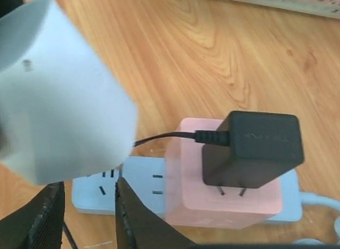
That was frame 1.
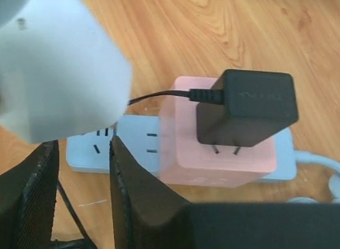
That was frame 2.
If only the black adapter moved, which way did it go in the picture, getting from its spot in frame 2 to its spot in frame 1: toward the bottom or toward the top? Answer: Toward the bottom
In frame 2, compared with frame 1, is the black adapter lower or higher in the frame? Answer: Higher
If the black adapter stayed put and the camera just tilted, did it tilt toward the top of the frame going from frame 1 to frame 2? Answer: No
